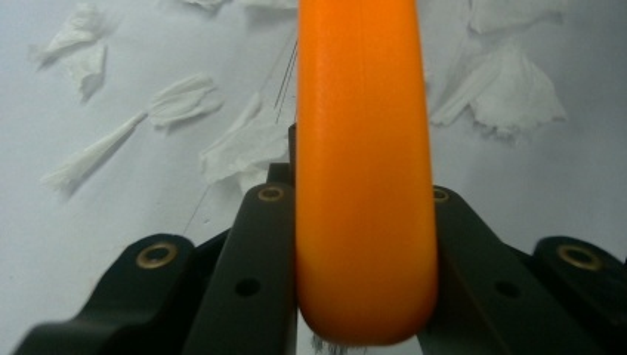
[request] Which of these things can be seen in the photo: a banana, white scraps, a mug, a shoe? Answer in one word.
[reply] Scraps
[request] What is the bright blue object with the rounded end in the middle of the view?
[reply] It's orange, not blue.
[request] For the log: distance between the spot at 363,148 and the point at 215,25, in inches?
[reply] 7.1 inches.
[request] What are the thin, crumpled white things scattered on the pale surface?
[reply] Torn scraps of tissue or paper
